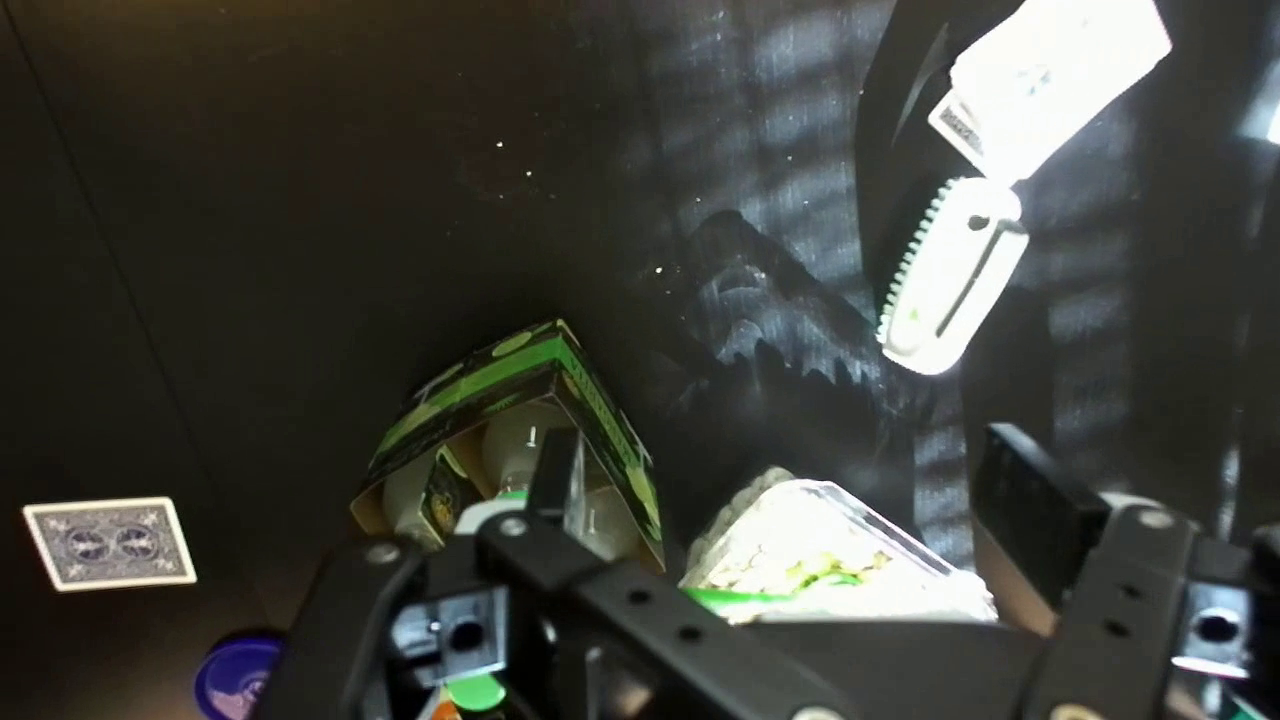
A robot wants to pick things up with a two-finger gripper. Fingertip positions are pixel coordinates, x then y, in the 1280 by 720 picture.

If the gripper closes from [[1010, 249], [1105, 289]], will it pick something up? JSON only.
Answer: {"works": false, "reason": "misses"}

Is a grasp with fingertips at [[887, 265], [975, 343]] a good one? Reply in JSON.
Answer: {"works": true}

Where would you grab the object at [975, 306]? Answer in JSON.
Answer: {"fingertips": [[877, 283], [1022, 269]]}

